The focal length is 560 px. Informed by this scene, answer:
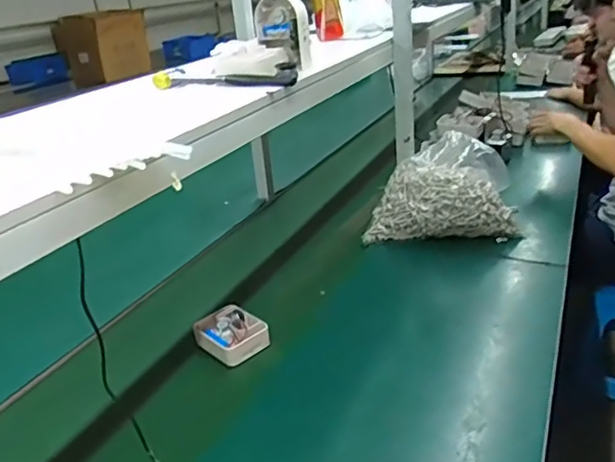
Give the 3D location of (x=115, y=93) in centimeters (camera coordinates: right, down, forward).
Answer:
(-33.6, -24.1, 98.5)

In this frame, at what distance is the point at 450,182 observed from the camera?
4.133ft

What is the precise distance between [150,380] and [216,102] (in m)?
0.486

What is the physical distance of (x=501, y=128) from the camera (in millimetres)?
1775

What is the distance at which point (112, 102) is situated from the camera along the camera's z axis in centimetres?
95.8

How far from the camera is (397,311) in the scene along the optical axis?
1194mm

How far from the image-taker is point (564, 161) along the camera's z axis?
5.741ft

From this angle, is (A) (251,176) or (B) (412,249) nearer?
(B) (412,249)

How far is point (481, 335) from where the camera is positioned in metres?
1.048

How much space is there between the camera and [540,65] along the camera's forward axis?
2555 mm

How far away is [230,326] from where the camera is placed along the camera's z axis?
41.60 inches

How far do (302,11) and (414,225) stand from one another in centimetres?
54.7

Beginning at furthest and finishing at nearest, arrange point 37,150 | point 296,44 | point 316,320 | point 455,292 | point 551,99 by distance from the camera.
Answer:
point 551,99 → point 455,292 → point 316,320 → point 296,44 → point 37,150

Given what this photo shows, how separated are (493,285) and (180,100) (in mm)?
797

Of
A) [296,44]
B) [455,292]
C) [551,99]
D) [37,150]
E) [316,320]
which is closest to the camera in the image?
[37,150]

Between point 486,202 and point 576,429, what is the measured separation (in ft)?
2.720

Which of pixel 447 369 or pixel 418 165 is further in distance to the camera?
pixel 418 165

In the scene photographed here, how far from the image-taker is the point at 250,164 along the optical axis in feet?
5.293

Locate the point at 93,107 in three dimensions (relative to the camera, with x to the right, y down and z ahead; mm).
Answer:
(-359, -207, 947)

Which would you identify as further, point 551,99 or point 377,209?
point 551,99

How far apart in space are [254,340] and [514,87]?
7.165ft

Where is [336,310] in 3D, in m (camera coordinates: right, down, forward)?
(0.060, 0.166, 1.179)

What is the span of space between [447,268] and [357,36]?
604 millimetres
